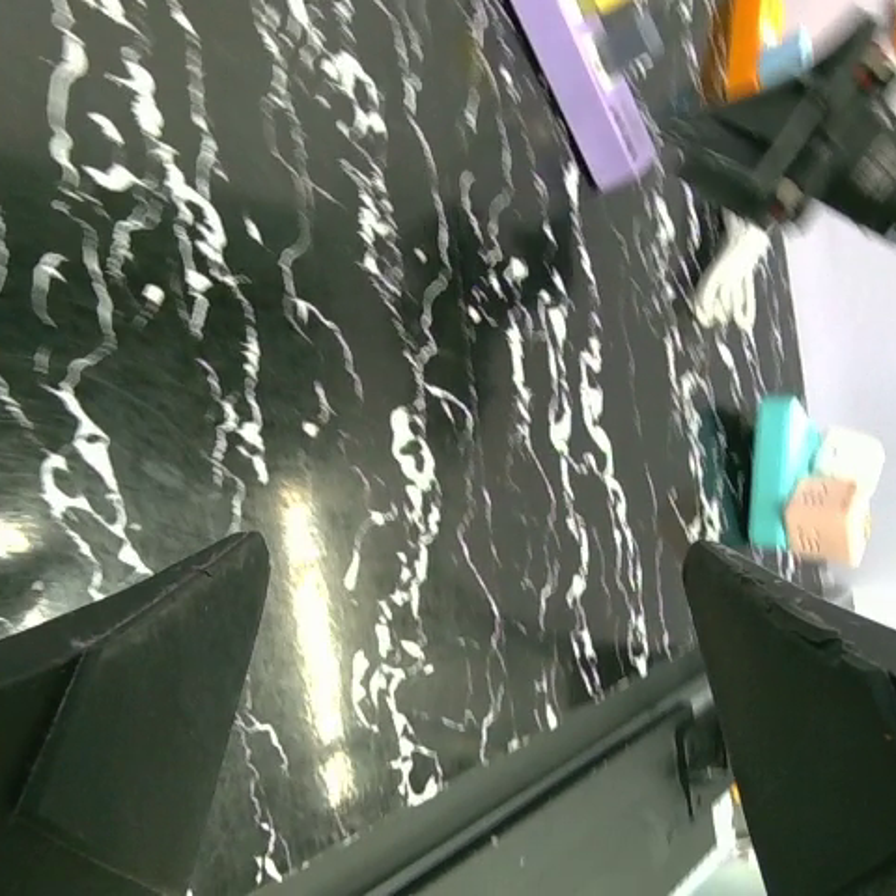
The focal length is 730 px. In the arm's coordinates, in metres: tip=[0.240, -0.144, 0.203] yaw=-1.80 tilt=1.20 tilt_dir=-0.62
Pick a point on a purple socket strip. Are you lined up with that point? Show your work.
Purple socket strip: at (598, 103)
Spot straight below the gripper: (129, 559)
Gap right in the picture ≈ 0.268 m
Gap up in the picture ≈ 0.321 m
Picture right, in the arm's axes = (cos(yaw), sin(yaw)) = (cos(-1.80), sin(-1.80)) = (-0.227, -0.974)
Picture up, in the arm's axes = (-sin(yaw), cos(yaw)) = (0.974, -0.227)
Move = gap right × picture right + gap up × picture up = 0.268 × (-0.227, -0.974) + 0.321 × (0.974, -0.227) = (0.252, -0.334) m
Goal = tip + move = (0.240, -0.144) + (0.252, -0.334) = (0.492, -0.478) m
Length of the move = √(0.252² + (-0.334)²) = 0.418 m
Lined up (within 0.02 m)? 0.418 ≥ 0.02, so no
